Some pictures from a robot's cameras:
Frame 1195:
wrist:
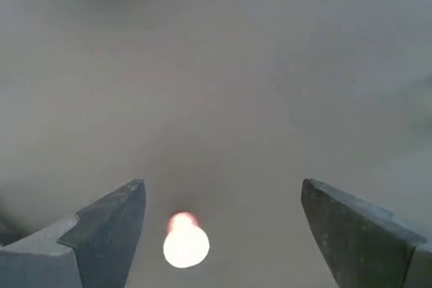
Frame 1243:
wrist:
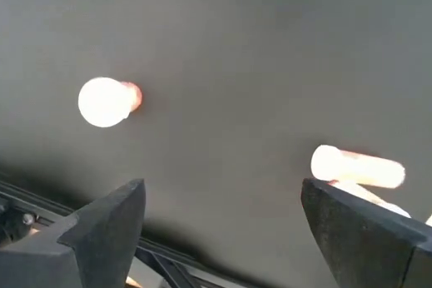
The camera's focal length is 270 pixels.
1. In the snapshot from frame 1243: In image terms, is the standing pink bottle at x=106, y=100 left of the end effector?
yep
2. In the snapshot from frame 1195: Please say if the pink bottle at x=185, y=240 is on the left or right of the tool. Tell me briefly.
The pink bottle at x=185, y=240? left.
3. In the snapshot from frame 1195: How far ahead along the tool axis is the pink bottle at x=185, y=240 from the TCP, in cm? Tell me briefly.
It's 5 cm.
